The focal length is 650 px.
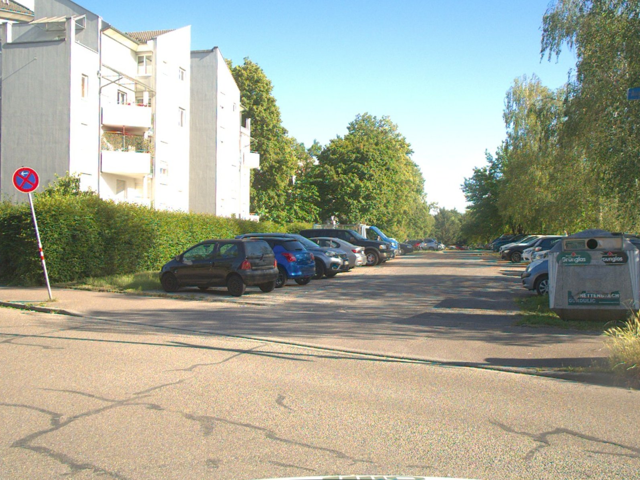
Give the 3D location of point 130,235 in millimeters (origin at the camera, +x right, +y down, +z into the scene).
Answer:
(-7140, -148, 24565)

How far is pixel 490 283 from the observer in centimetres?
1961

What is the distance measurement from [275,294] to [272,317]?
14.6 feet

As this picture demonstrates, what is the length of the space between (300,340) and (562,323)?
15.1 ft

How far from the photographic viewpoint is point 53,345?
9.93 m

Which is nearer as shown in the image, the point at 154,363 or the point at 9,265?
the point at 154,363

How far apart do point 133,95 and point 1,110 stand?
827 centimetres

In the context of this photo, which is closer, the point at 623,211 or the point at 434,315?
the point at 434,315

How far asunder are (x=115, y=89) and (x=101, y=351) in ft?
113

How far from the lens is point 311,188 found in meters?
73.2

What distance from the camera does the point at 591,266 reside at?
11130 mm

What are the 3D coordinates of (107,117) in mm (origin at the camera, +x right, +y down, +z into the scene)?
(-12713, -7017, 39125)

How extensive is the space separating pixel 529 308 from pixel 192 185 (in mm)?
42310

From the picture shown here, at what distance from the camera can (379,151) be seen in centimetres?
7890

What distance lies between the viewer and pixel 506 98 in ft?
174

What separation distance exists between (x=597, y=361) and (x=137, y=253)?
66.4ft

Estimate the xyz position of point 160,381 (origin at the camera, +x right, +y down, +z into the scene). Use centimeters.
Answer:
(-178, 150, 729)

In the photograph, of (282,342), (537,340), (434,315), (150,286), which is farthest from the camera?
(150,286)

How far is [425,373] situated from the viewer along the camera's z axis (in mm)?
7939

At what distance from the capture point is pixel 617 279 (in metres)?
10.9

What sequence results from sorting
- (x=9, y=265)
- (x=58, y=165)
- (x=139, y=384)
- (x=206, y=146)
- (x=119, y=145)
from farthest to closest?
(x=206, y=146), (x=119, y=145), (x=58, y=165), (x=9, y=265), (x=139, y=384)

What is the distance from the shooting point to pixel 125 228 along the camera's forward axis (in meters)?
24.3

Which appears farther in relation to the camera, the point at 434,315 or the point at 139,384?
the point at 434,315
